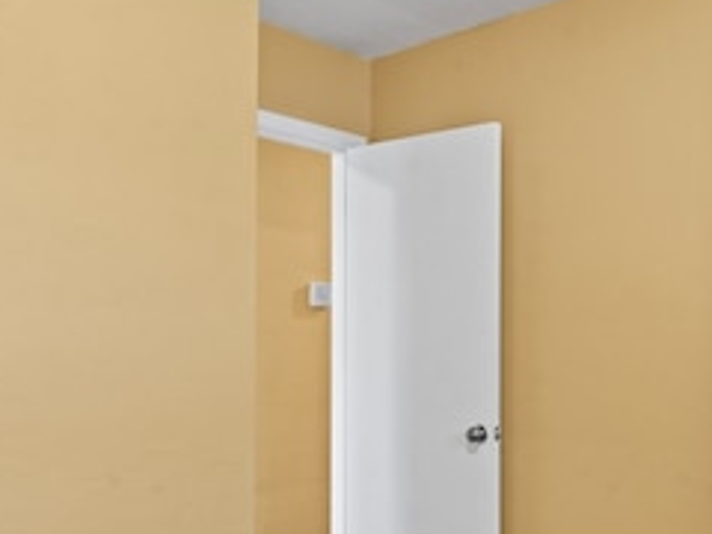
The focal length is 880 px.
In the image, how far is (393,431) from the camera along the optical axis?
3665 mm

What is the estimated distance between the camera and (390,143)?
12.4 ft

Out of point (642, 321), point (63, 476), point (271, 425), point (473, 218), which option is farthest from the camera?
point (271, 425)

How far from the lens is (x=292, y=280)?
5.34m

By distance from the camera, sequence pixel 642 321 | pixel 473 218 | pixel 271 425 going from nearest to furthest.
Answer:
pixel 642 321
pixel 473 218
pixel 271 425

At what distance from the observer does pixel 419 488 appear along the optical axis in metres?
3.54

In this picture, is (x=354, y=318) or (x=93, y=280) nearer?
(x=93, y=280)

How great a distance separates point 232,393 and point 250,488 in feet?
0.98

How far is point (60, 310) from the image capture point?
8.18 ft

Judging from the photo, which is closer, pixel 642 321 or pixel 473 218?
pixel 642 321

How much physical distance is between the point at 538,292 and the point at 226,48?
1.33m

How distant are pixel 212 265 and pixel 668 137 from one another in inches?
59.7

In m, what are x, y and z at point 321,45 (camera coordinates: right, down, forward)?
(-0.10, -0.91, 3.94)

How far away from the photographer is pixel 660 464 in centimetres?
281

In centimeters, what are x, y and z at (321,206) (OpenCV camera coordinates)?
(-16, -34, 547)

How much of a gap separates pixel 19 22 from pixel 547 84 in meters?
1.71

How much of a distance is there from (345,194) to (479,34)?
90 centimetres

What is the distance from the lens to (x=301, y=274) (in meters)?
5.38

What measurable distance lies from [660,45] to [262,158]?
2708mm

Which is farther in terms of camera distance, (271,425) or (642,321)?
(271,425)

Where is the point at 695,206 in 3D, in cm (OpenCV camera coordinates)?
(112, -21, 278)

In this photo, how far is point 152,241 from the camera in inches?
105

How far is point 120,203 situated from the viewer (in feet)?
8.58
